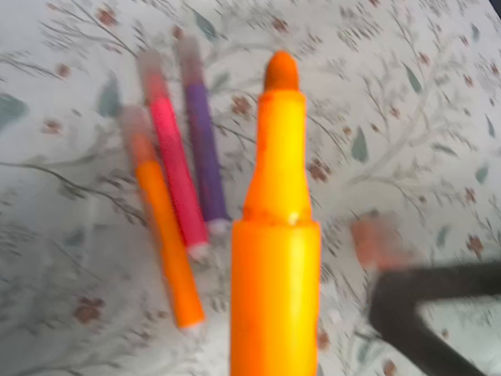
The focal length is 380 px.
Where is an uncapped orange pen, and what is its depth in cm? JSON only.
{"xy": [276, 270], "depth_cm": 5.7}
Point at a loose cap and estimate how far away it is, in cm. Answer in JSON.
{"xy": [375, 242], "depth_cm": 29.1}
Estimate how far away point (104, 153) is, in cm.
22.7
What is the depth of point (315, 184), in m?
0.284
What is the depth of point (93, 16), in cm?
25.2
